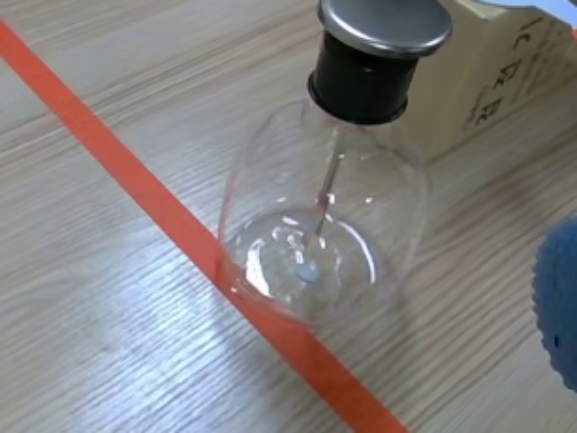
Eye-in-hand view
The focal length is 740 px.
Tell me how far into the scene the flask seen at (316,213) sits, measured from the camera.
Answer: 0.326 m
Tell me how far into the scene the spot at (46,110) sits, measured from the camera.
Answer: 0.435 m
Tell me how far into the scene the spot at (305,253) sits, measured from the camera.
Answer: 0.338 m
Tell me how far into the scene the spot at (62,298) sits, measured from the camera.
Answer: 0.353 m
Tell me how far into the scene the spot at (264,430) sits, measured from the camera.
Answer: 0.326 m
Tell me how far into the scene the spot at (271,320) sits, measured from the camera.
Answer: 0.363 m
